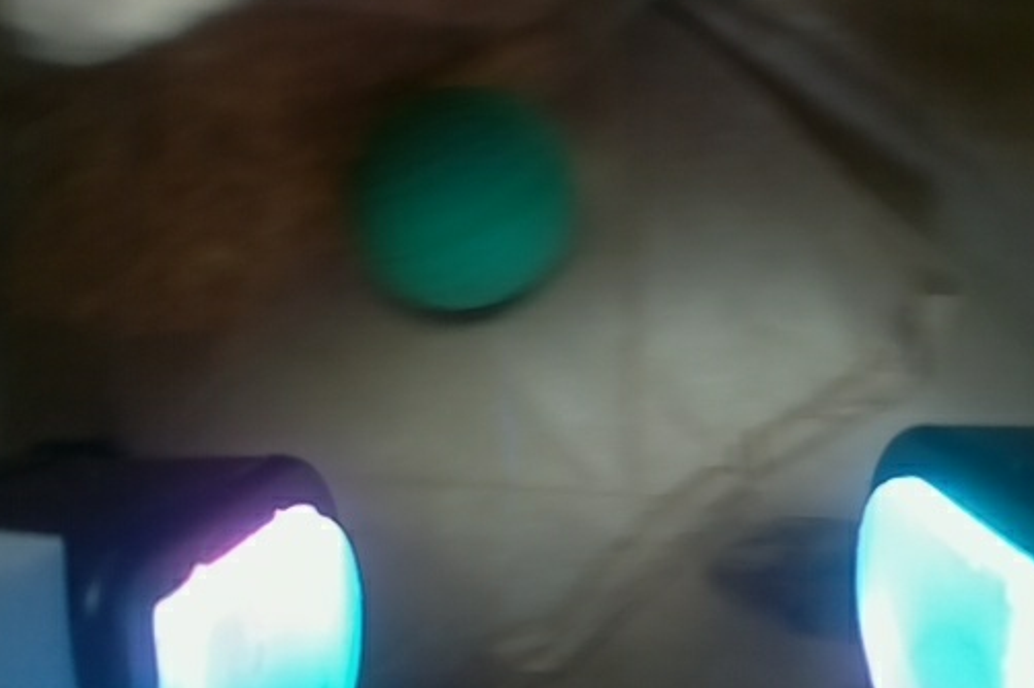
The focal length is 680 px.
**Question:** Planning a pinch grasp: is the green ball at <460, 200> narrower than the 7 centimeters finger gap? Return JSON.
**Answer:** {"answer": true}

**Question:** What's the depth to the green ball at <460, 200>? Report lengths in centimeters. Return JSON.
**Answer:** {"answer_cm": 13.2}

